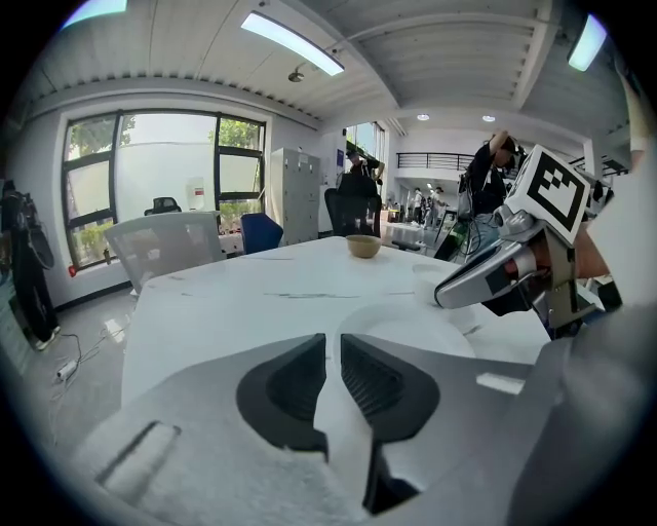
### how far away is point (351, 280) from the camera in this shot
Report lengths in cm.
Approximately 30.9 cm

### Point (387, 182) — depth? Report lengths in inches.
Approximately 189.2 in

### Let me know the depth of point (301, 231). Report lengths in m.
Approximately 2.963 m

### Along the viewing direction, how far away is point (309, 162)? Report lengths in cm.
Approximately 270.0 cm

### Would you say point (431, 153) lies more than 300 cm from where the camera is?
Yes

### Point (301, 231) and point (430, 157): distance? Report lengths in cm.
Approximately 523.0 cm

